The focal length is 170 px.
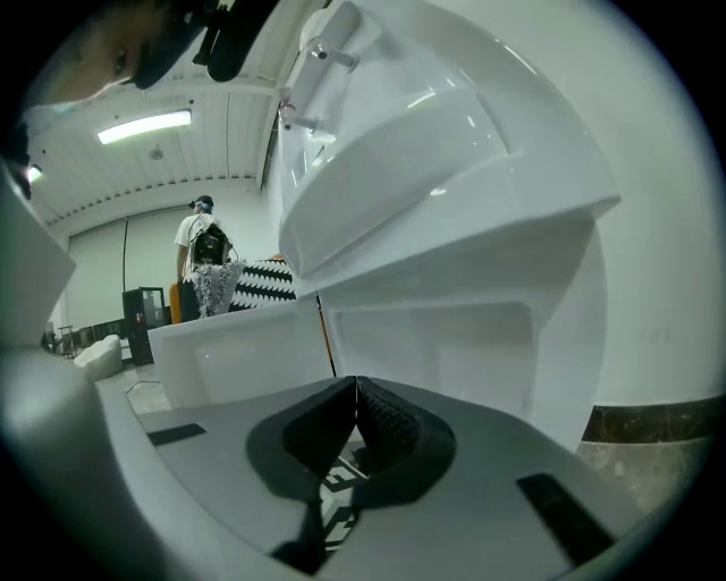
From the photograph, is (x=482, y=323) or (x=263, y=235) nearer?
(x=482, y=323)

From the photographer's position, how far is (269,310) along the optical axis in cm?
23.4

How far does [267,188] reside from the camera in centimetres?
250.7

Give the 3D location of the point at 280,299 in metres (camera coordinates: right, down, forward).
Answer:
(-0.251, 0.022, 0.518)

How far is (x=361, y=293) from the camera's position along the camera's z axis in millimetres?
176

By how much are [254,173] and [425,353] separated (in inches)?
150.12

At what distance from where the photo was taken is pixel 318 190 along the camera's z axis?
3.02 inches

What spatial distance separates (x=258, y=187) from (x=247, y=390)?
3661 mm

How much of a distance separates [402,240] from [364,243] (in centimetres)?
2.6

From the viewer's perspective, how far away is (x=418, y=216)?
64mm

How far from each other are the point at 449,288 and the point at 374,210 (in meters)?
0.07

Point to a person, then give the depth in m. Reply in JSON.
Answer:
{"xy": [207, 266], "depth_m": 0.439}

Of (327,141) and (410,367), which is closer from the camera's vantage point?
(327,141)

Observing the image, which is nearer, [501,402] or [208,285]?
[501,402]

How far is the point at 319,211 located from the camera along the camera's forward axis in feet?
0.29

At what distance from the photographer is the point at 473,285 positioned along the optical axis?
0.09 m

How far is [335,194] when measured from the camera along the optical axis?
7.5 cm

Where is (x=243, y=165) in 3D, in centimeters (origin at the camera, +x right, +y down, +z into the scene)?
(-200.0, -218.6, 222.0)
